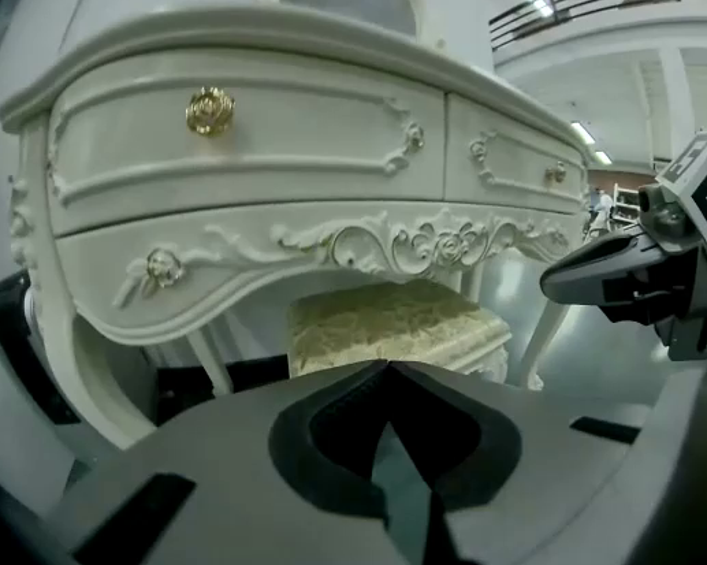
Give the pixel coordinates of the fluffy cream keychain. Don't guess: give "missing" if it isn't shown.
missing
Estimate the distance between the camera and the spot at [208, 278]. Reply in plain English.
About 0.140 m from the camera.
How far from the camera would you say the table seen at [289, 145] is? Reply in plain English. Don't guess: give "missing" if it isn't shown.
Roughly 0.130 m from the viewpoint.
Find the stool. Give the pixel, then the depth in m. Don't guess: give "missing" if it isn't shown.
[395, 322], 0.306 m
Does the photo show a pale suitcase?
no
